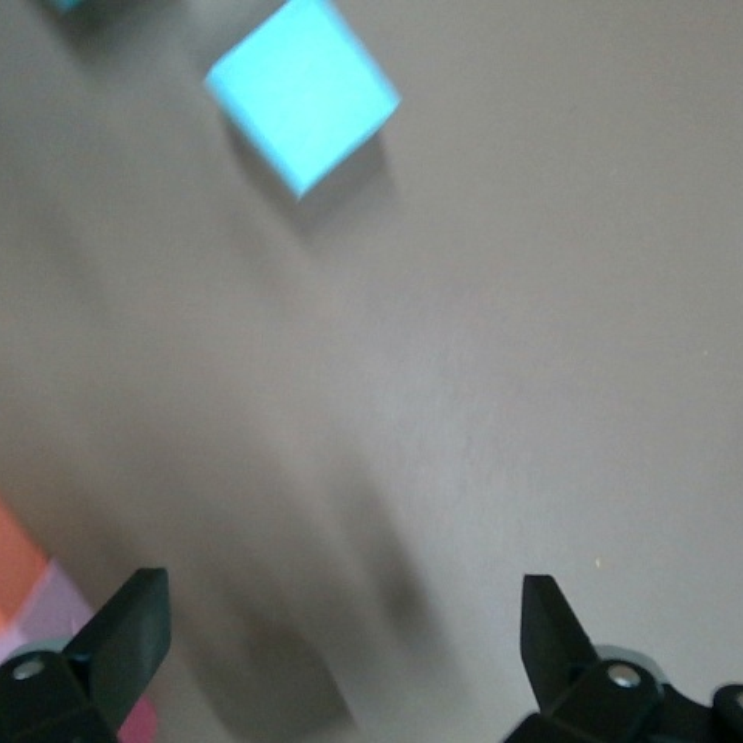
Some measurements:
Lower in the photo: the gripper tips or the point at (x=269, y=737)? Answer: the point at (x=269, y=737)
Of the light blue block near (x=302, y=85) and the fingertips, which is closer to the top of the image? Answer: the light blue block near (x=302, y=85)
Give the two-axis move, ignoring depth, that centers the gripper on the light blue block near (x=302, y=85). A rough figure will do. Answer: left by 3 cm, up by 18 cm
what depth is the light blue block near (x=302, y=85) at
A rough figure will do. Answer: 26 cm
